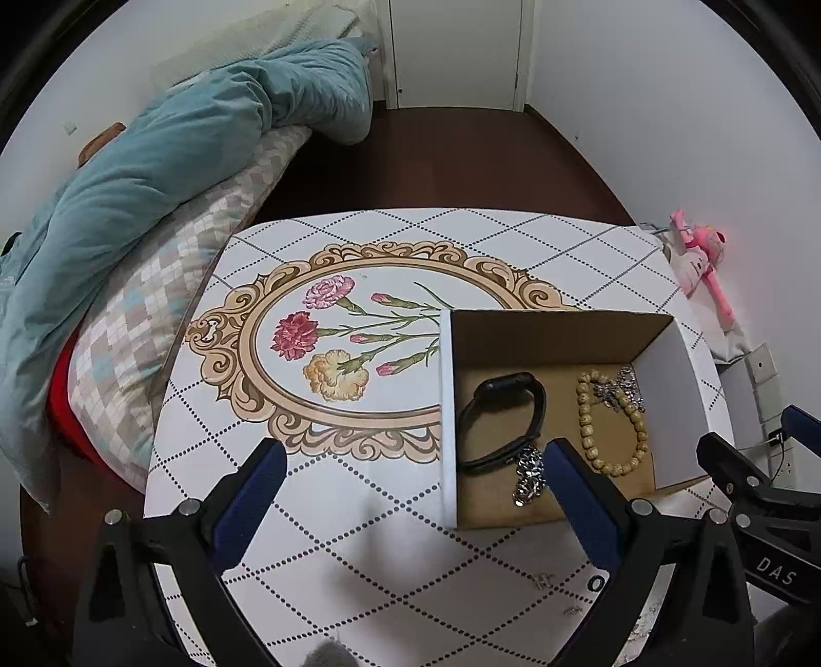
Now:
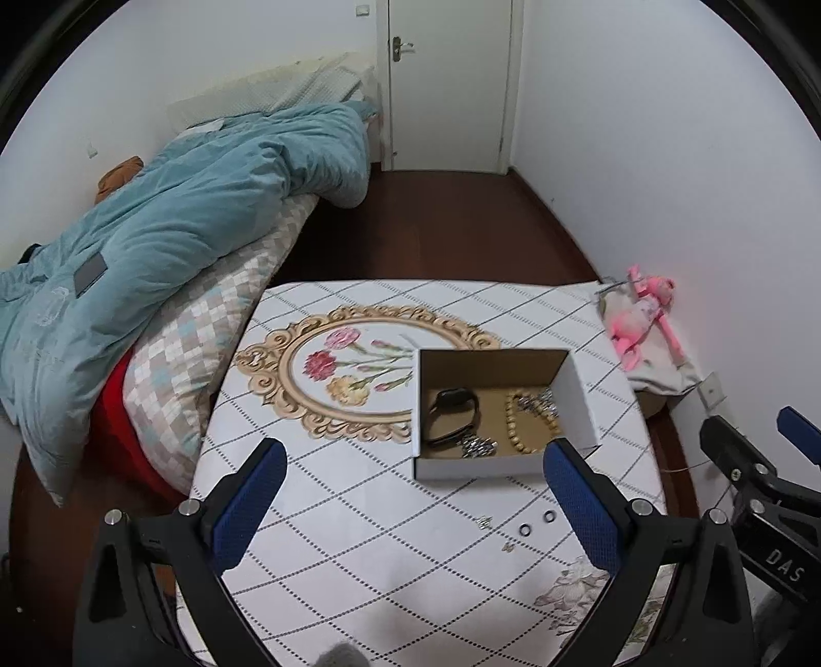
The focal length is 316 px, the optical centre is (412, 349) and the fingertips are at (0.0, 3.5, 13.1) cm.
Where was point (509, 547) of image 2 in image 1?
[574, 609]
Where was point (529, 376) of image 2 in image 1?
[609, 350]
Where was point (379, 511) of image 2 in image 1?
[388, 571]
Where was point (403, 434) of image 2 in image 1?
[423, 447]
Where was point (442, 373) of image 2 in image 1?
[484, 345]
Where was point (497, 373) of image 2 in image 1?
[566, 347]
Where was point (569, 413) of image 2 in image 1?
[665, 408]
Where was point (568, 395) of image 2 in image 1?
[669, 381]
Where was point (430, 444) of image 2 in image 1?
[470, 469]
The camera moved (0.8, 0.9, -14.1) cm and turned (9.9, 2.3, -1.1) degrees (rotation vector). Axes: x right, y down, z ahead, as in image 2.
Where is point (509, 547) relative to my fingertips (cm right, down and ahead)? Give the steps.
In image 1: (574, 609)
Lens distortion: too large to triangulate
Estimated depth: about 25.1 cm
Right of the camera: about 9.4 cm
Down from the camera: about 19.2 cm
Offset = (right, down, depth) - fingertips = (9.4, 19.2, 25.1) - (0.0, 3.5, 13.1) = (9.4, 15.7, 12.0) cm
Would closing now pinch that exact spot? no
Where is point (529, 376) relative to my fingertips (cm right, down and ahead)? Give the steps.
In image 1: (609, 350)
Lens distortion: too large to triangulate
Estimated depth: about 35.3 cm
Right of the camera: about 13.8 cm
Down from the camera: about 3.2 cm
Offset = (right, down, depth) - fingertips = (13.8, 3.2, 35.3) - (0.0, 3.5, 13.1) = (13.8, -0.3, 22.2) cm
Would closing now pinch that exact spot? no
